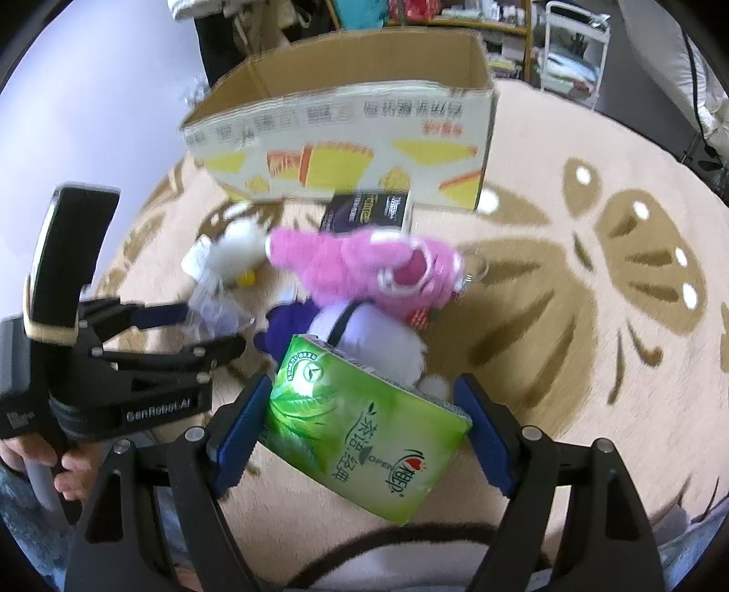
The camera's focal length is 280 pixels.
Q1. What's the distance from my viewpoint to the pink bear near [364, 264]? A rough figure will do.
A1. roughly 6in

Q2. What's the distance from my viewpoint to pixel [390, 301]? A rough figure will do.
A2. roughly 7in

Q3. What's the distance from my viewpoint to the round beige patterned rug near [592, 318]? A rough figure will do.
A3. roughly 6in

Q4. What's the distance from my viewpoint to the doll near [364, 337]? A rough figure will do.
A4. roughly 6in

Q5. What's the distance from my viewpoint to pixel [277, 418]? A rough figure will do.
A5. roughly 4in

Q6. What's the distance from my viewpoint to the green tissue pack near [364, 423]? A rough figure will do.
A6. roughly 3in

